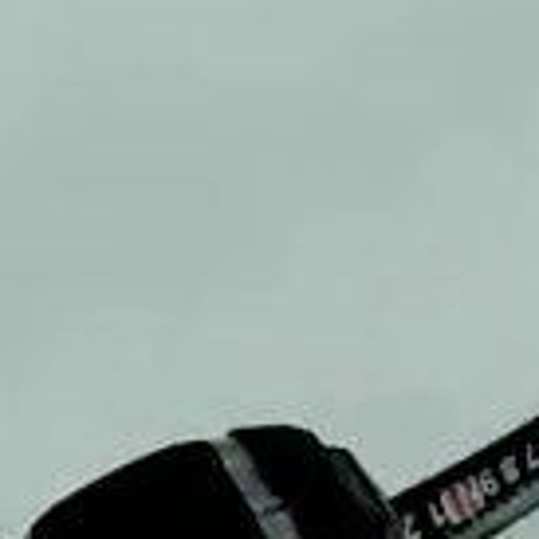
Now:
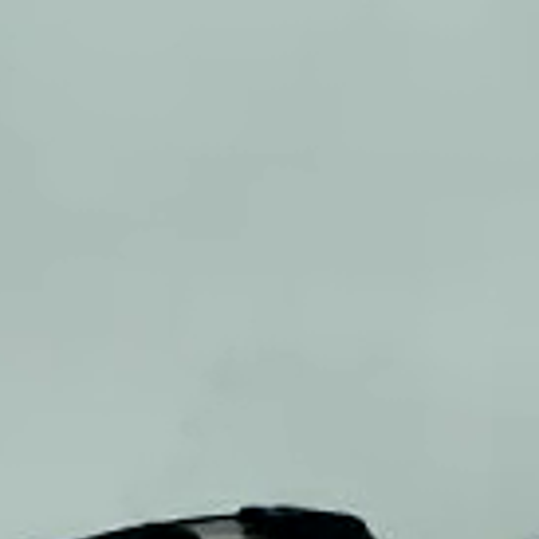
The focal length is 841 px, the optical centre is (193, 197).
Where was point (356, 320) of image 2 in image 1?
[287, 309]
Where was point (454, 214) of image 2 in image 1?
[355, 216]
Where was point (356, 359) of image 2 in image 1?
[292, 339]
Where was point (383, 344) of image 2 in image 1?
[312, 325]
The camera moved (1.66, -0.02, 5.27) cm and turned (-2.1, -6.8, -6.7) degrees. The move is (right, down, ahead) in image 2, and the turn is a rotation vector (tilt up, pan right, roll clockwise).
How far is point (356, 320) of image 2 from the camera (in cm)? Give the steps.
Same point in image 1: (287, 309)
Lens distortion: small
With the camera's turn undone = (287, 309) rotated by (2.1, 6.8, 6.7) degrees = (377, 296)
Disparity in y = 296 - 320 = -24 px
Pixels from centre = 296 - 197 = 99 px
Depth = (focal length * move down - pixels from centre * move ahead) / disparity = (841 * (-0.02) - 99 * 5.27) / (-24) = (-16.82 - 521.73) / (-24) = -538.55 / (-24) = 22.4 cm
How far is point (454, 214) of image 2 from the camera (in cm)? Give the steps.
Same point in image 1: (355, 216)
Lens distortion: too large to triangulate
Depth by eye ≈ 24.8 cm
